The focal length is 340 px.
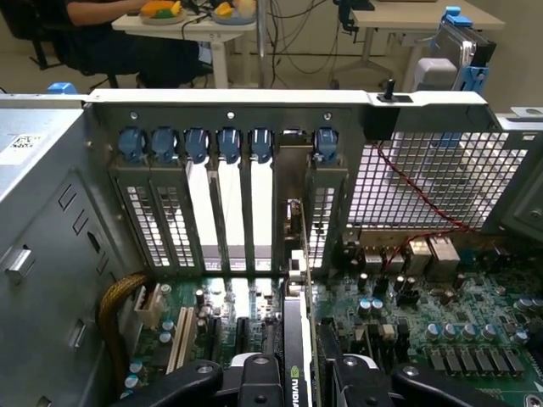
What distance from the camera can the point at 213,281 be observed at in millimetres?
276

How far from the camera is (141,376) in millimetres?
215

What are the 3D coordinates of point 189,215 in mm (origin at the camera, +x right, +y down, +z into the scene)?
(-57, 6, 233)

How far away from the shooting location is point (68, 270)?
17.0 cm

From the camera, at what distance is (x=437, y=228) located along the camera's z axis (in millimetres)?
269

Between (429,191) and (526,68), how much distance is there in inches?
65.78

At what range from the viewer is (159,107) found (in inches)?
7.55

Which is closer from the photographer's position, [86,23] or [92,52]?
[86,23]

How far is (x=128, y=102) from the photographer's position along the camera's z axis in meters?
0.183

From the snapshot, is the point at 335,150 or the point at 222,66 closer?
the point at 335,150

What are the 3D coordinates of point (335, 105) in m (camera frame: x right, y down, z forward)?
(0.036, -0.057, 0.187)

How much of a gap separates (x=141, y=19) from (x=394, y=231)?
153.7cm

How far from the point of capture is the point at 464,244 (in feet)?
0.924

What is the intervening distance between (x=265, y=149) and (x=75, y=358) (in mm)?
156

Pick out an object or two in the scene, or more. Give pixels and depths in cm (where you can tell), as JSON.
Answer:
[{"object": "person", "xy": [103, 35], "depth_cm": 166.9}, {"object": "blue clips", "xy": [260, 142], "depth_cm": 20.2}, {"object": "gpu", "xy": [294, 340]}, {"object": "motherboard", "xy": [441, 326], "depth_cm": 24.6}]

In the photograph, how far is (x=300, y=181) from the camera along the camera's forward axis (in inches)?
8.34

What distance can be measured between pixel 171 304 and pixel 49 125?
0.152m

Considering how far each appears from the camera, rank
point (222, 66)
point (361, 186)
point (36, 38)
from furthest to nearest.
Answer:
point (36, 38) > point (222, 66) > point (361, 186)
